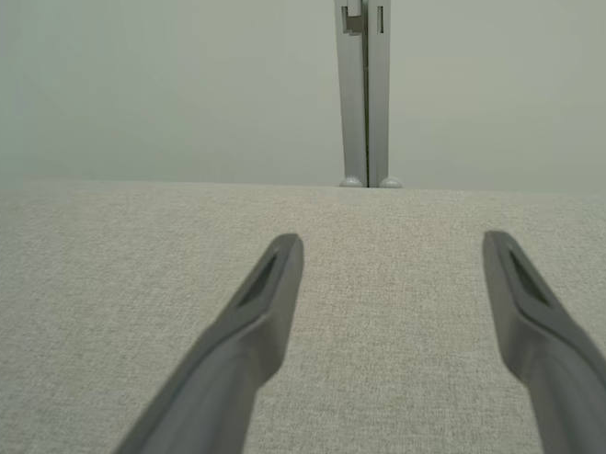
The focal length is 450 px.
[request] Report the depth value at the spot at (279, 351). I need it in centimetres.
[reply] Roughly 8.9 cm.
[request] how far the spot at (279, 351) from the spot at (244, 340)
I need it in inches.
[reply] 0.4 in or so.
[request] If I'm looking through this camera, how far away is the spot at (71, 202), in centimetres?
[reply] Its depth is about 45.4 cm.
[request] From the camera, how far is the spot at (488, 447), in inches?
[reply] The depth is 7.7 in.
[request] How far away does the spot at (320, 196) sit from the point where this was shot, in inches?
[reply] Looks like 16.7 in.
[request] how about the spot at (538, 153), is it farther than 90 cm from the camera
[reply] no
